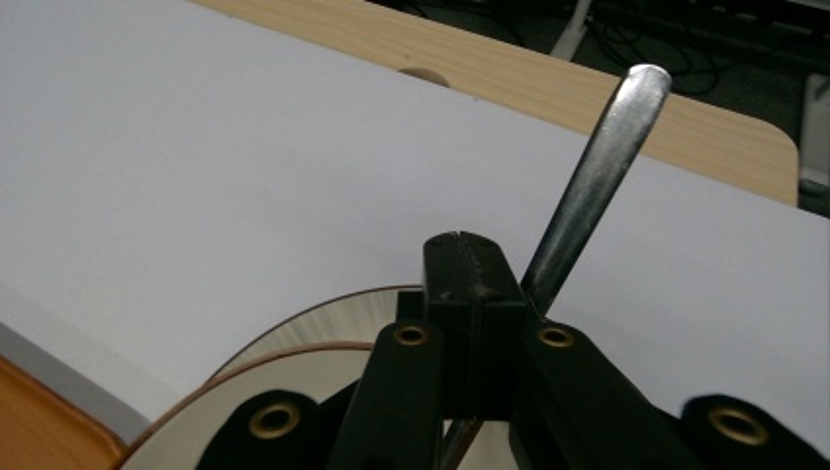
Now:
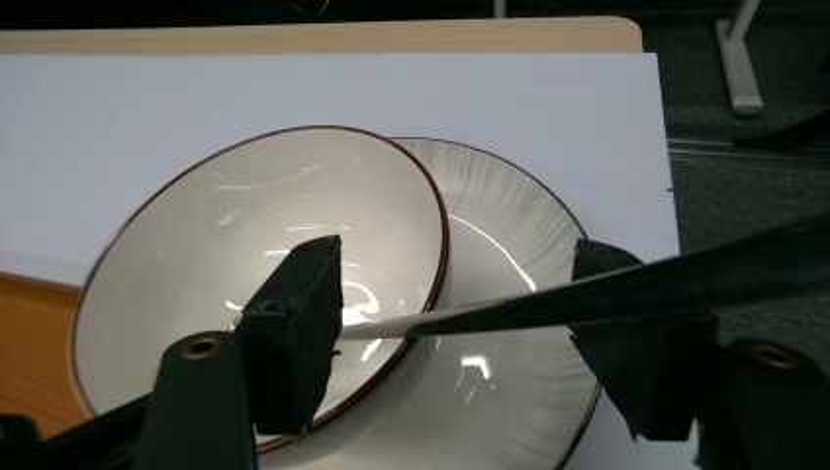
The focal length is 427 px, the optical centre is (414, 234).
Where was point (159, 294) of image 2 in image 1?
out of view
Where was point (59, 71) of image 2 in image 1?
out of view
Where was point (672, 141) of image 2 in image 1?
hidden
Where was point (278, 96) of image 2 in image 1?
[344, 124]
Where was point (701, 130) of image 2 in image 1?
hidden
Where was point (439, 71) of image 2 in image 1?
[548, 153]
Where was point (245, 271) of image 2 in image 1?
out of view
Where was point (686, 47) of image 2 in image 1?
[767, 95]
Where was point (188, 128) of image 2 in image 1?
[226, 136]
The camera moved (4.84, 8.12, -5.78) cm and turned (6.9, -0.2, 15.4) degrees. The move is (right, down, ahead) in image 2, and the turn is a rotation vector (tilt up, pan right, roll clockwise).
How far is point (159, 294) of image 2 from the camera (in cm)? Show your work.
Match in image 1: out of view, so can't triangulate
Depth ~ 14.6 cm
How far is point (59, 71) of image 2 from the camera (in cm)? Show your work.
Match in image 1: out of view, so can't triangulate
Depth ~ 40.5 cm
